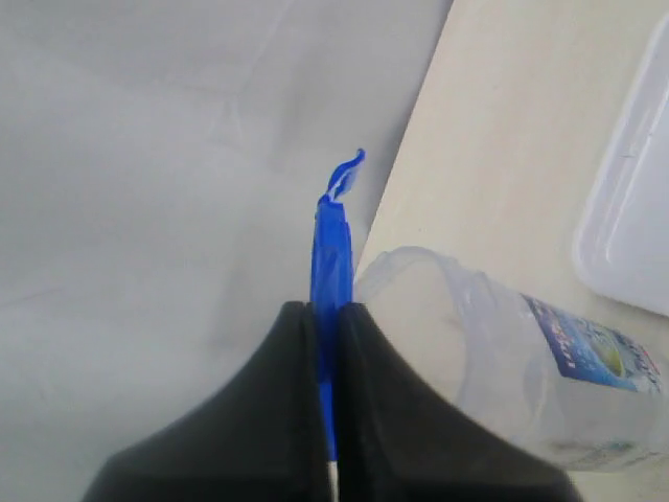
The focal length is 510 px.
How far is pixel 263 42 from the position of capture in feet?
1.488

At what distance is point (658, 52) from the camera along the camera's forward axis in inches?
12.30

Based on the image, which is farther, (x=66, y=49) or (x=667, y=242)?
(x=66, y=49)

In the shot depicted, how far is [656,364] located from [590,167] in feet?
0.436

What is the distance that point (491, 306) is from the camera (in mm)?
181

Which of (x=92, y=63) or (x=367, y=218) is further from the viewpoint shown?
(x=367, y=218)

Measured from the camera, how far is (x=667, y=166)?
290 millimetres

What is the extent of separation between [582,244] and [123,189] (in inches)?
13.38

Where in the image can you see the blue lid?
[332,246]

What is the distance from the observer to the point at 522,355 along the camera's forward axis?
0.181 metres

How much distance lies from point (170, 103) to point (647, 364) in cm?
37.6

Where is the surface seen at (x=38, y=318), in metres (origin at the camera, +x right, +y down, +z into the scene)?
(-0.228, 0.070, 0.403)

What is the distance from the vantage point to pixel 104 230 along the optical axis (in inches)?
16.43

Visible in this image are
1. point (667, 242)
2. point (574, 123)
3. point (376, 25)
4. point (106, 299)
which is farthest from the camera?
point (376, 25)

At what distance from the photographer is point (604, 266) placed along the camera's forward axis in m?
0.301

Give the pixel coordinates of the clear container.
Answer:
[502, 357]

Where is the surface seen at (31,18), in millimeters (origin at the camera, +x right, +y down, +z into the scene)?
(-221, -154, 382)

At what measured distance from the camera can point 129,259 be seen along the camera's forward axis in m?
0.428

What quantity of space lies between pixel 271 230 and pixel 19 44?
241 millimetres
